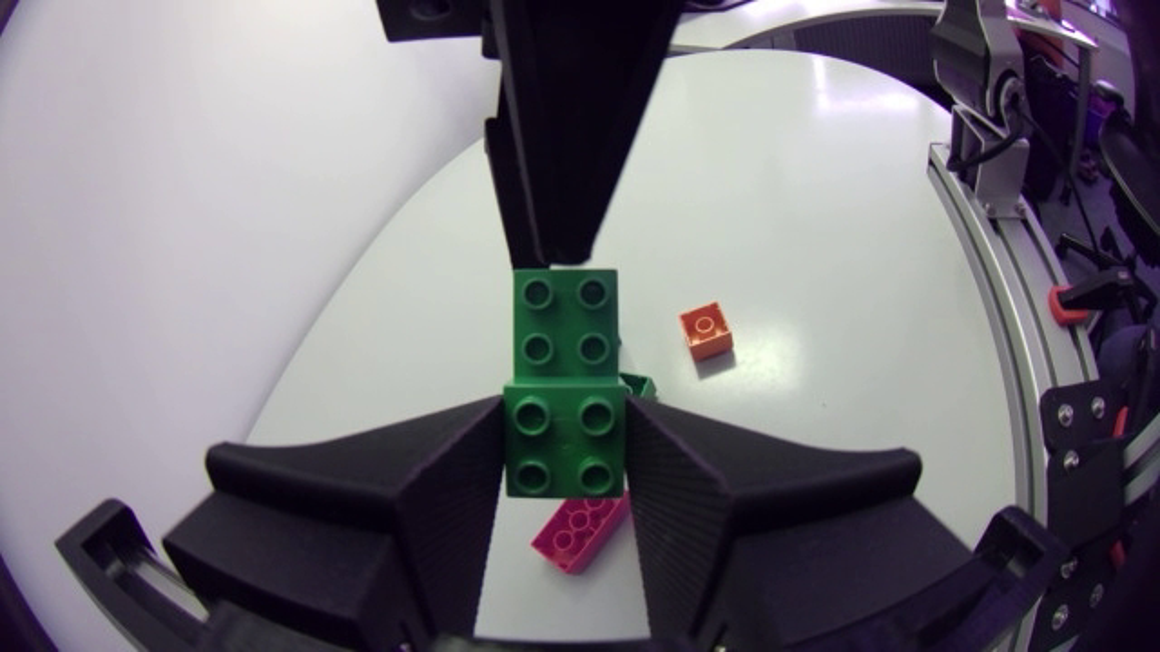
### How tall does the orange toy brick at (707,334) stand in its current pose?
The orange toy brick at (707,334) rises 0.9in from the table.

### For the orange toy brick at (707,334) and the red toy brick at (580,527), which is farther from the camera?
Comparing how far the orange toy brick at (707,334) and the red toy brick at (580,527) are from the camera, the farther is the orange toy brick.

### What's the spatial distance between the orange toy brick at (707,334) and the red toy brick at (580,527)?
The real-world distance between the orange toy brick at (707,334) and the red toy brick at (580,527) is approximately 6.1in.

